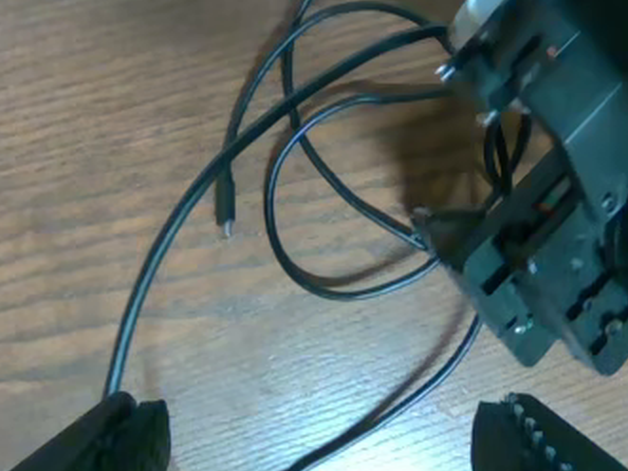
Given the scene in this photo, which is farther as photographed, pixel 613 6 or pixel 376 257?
pixel 376 257

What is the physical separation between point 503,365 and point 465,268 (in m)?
0.125

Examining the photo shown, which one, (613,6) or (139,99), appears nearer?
(613,6)

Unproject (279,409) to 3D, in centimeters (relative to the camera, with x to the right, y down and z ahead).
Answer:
(-1.6, 8.3, 30.1)

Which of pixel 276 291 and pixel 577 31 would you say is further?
pixel 276 291

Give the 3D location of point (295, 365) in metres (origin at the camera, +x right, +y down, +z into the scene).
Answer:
(-0.009, 0.063, 0.302)

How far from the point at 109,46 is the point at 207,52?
0.157 ft

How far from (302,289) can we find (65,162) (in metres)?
0.129

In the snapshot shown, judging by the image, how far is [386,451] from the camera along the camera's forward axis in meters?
0.304

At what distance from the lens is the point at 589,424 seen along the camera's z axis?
312 millimetres

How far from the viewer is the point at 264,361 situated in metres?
0.301

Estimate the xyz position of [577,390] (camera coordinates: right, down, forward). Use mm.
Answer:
(133, 78, 312)

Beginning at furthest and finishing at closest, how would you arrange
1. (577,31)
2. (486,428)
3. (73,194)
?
(73,194) > (577,31) > (486,428)

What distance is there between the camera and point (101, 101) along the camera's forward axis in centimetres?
29.8

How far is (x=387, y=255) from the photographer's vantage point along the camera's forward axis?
0.307m

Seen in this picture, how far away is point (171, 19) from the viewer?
11.85 inches

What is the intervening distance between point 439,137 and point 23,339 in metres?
0.223

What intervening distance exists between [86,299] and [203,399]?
2.90 inches

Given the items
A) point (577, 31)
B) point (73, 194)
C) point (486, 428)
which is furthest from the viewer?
point (73, 194)

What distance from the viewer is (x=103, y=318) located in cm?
29.5

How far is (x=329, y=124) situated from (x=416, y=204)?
0.194 ft

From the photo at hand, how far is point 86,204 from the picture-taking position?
0.296 metres

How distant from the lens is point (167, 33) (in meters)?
0.301
